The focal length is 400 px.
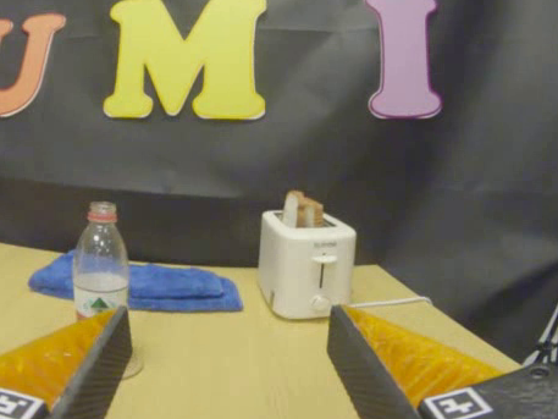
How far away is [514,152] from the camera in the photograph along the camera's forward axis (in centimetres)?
70.5

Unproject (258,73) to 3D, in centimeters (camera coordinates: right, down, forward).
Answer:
(-3.9, -30.9, 74.7)

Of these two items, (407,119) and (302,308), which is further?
(407,119)

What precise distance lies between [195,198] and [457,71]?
621mm

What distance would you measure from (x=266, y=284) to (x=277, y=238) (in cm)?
12.2

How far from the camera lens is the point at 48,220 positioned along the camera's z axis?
2.686 ft

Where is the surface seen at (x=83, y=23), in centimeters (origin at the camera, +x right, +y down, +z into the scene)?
(-46.6, -49.1, 75.2)

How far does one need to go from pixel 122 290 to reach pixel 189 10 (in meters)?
0.69

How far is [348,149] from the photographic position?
2.497ft

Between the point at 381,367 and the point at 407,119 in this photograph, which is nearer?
the point at 381,367

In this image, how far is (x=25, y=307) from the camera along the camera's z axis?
52.7 cm

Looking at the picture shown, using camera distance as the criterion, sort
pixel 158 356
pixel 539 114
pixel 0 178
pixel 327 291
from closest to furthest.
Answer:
pixel 158 356, pixel 327 291, pixel 539 114, pixel 0 178

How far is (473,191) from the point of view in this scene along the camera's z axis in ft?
2.43

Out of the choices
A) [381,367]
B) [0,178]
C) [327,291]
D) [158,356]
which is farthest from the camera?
[0,178]

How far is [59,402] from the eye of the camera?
8.0 centimetres

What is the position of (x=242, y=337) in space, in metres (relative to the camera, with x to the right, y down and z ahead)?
(-0.047, 0.212, 0.539)

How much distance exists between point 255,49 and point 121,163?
0.40m

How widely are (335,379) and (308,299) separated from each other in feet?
0.57

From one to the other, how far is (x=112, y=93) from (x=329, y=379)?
2.451 ft

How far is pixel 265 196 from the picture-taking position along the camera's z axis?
788 mm

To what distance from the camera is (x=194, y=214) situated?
80.2cm

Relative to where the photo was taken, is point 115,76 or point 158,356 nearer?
point 158,356

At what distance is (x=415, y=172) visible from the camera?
765 mm
